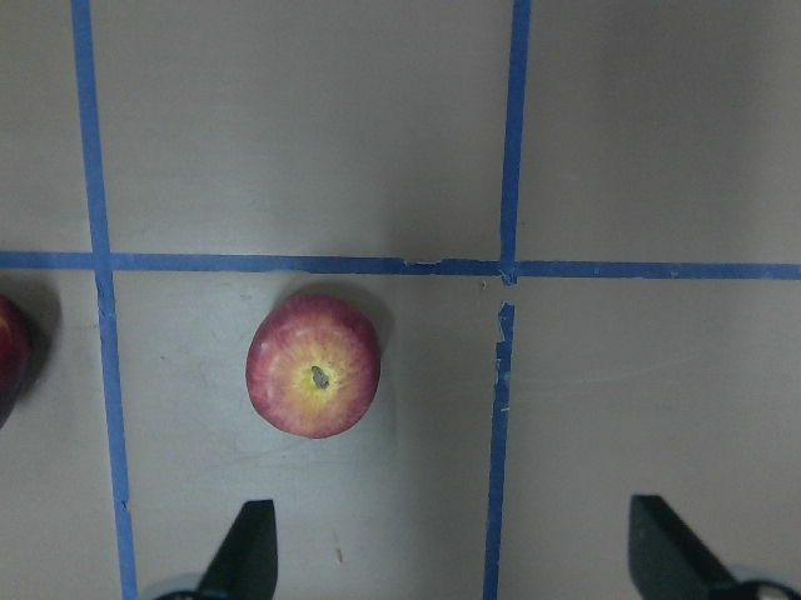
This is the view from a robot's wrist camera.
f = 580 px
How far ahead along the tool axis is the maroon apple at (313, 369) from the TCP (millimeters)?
That'd be 139 millimeters.
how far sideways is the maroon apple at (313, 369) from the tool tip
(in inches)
Roughly 2.4 inches to the left for the maroon apple at (313, 369).
